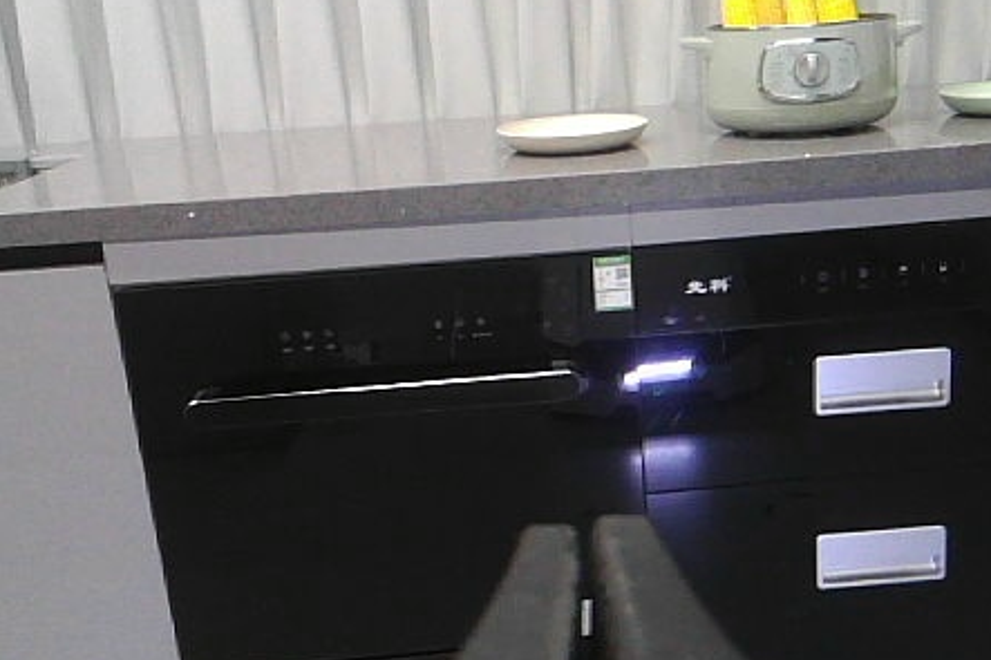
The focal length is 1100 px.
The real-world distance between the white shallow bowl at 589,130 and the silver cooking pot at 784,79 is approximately 28.2 centimetres.
